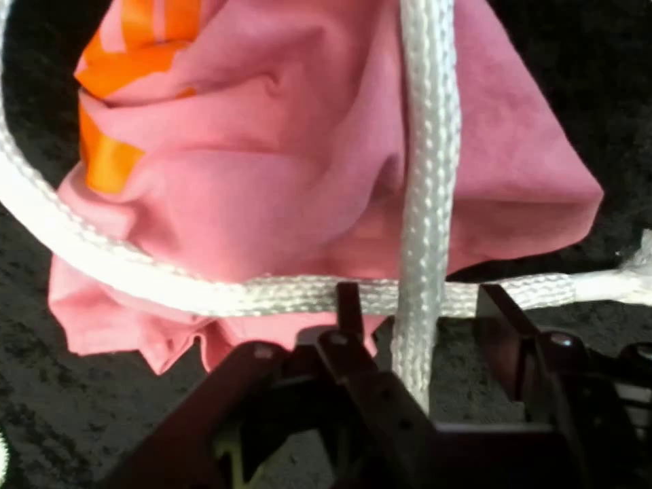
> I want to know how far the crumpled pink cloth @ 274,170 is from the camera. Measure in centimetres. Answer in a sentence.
From the lens, the crumpled pink cloth @ 274,170 is about 15.0 centimetres away.
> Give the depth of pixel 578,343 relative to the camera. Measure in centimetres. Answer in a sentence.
From where the picture was taken, pixel 578,343 is about 12.5 centimetres away.
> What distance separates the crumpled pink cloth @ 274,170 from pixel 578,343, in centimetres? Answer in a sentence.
Pixel 578,343 lies at a distance from the crumpled pink cloth @ 274,170 of about 9.6 centimetres.
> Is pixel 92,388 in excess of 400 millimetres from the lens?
No.
